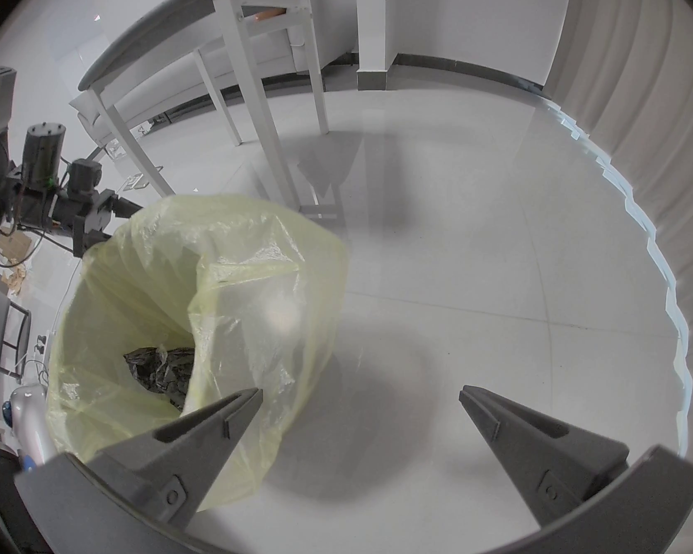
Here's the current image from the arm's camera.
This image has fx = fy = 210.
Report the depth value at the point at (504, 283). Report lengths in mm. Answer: It's roughly 329 mm from the lens.
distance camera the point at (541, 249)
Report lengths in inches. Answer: I'd say 13.9 in.
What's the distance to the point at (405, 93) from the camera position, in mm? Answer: 795 mm or so.
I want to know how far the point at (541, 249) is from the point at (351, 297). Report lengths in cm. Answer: Just about 42.0 cm.
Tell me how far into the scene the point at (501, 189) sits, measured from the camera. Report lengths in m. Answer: Roughly 0.443 m from the viewpoint.
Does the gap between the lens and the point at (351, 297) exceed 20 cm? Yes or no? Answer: yes
